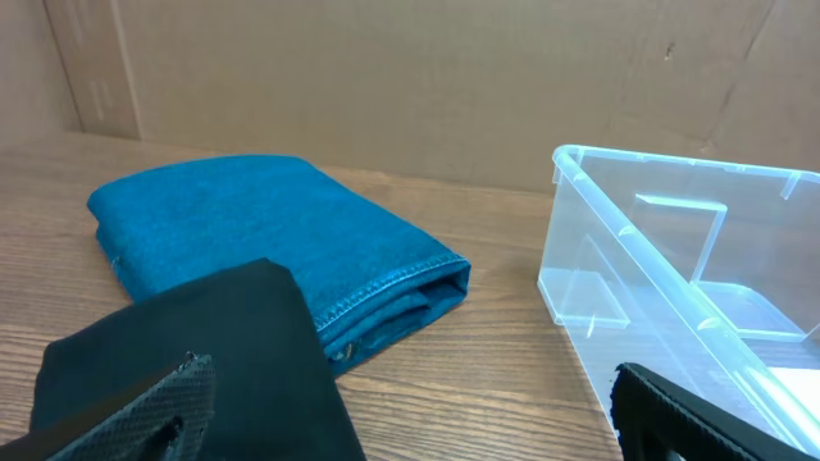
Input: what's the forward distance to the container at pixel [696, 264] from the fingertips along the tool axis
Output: approximately 29.8 centimeters
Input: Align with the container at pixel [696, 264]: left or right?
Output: right
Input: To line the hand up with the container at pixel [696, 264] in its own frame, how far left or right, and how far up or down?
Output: right 29.4 centimeters, then down 14.6 centimeters
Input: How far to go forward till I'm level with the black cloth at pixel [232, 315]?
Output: approximately 11.1 centimeters
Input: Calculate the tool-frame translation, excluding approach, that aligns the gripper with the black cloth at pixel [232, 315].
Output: left 9.7 centimeters, then down 6.8 centimeters
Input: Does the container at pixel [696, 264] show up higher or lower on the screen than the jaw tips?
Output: higher
